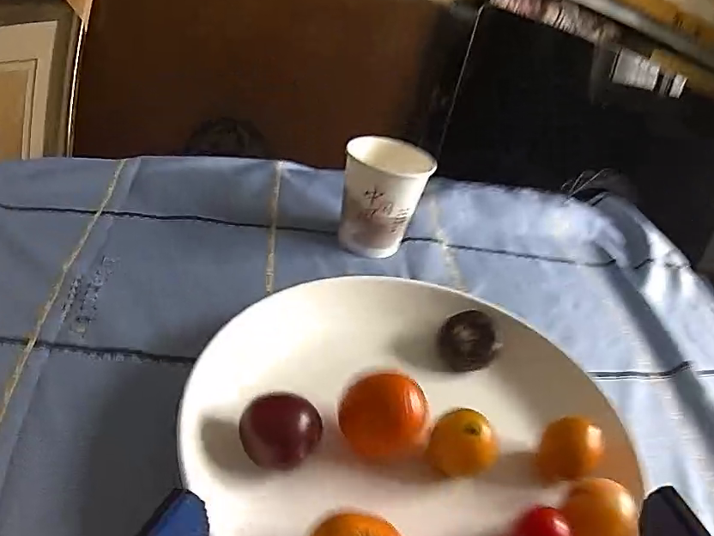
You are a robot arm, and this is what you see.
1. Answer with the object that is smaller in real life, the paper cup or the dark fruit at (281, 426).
The dark fruit
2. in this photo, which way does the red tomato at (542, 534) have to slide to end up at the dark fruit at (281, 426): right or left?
Left
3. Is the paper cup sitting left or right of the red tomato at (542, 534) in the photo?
Left
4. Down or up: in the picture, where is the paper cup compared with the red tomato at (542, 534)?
Up
